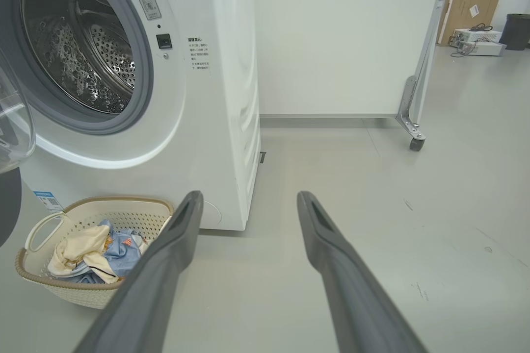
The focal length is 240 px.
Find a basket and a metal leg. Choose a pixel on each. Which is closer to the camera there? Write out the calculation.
Basket: at (143, 214), depth ≈ 58.5 cm
Metal leg: at (403, 116), depth ≈ 95.9 cm
Compare the depths: 58.5 < 95.9
Closer to the camera: basket
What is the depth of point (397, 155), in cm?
86.5
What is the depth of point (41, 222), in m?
0.51
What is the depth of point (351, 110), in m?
0.98
